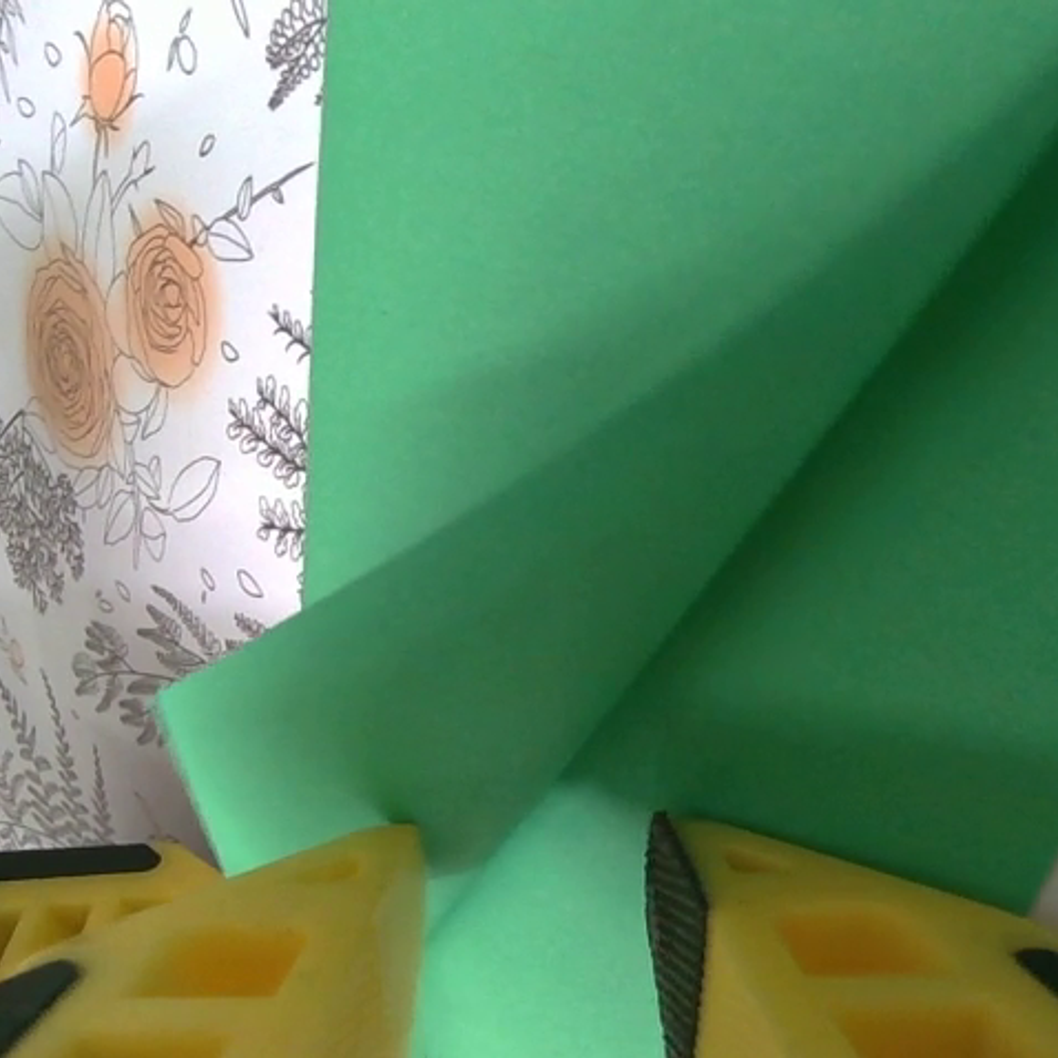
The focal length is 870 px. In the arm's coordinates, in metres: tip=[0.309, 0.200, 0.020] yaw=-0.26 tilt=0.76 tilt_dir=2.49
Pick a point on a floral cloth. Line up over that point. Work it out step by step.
Floral cloth: pixel (67, 189)
Where the gripper would land: (597, 824)
Error right in the image: about -0.117 m
Error up in the image: about 0.088 m
Image right, in the arm's axes = (cos(yaw), sin(yaw)) = (cos(-0.26), sin(-0.26)) = (0.966, -0.257)
Image up, in the arm's axes = (-sin(yaw), cos(yaw)) = (0.257, 0.966)
Move = error right * image right + error up * image up = -0.117 * (0.966, -0.257) + 0.088 * (0.257, 0.966) = (-0.090, 0.115) m
Target = tip + move = (0.309, 0.200) + (-0.090, 0.115) = (0.219, 0.315) m
Distance to move = sqrt((-0.090)^2 + 0.115^2) = 0.146 m
Lined up before the move (within 0.02 m)? 0.146 >= 0.02, so no
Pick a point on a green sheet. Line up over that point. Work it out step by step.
Green sheet: pixel (771, 481)
Where the gripper would land: (597, 824)
Error right in the image: about 0.020 m
Error up in the image: about 0.042 m
Image right, in the arm's axes = (cos(yaw), sin(yaw)) = (cos(-0.26), sin(-0.26)) = (0.966, -0.257)
Image up, in the arm's axes = (-sin(yaw), cos(yaw)) = (0.257, 0.966)
Move = error right * image right + error up * image up = 0.020 * (0.966, -0.257) + 0.042 * (0.257, 0.966) = (0.030, 0.035) m
Target = tip + move = (0.309, 0.200) + (0.030, 0.035) = (0.339, 0.235) m
Distance to move = sqrt(0.030^2 + 0.035^2) = 0.046 m
Lined up before the move (within 0.02 m)? 0.046 >= 0.02, so no
